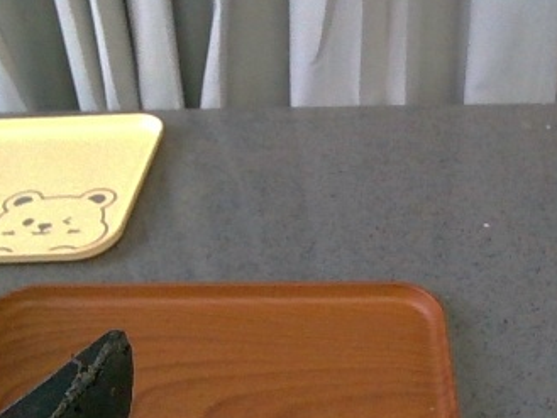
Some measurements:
Estimate the real-world distance between pixel (505, 276) and pixel (435, 303).
Answer:
6.9 cm.
From where the camera sits, does pixel (435, 303) lie nearer than pixel (192, 16)?
Answer:
Yep.
Pixel (82, 229) is how far from the camera?
Answer:
56.1 cm.
How far back from the lens is pixel (58, 71)?
Answer:
75.5 cm.
Straight-line distance, pixel (82, 229) to pixel (307, 109)?
Answer:
26.7 cm.
I'm wondering how far pixel (498, 303) is from pixel (58, 71).
Answer:
53.7 cm.
Is pixel (498, 303) nearer to the camera than pixel (307, 109), or the other way round?
Answer:
Pixel (498, 303).
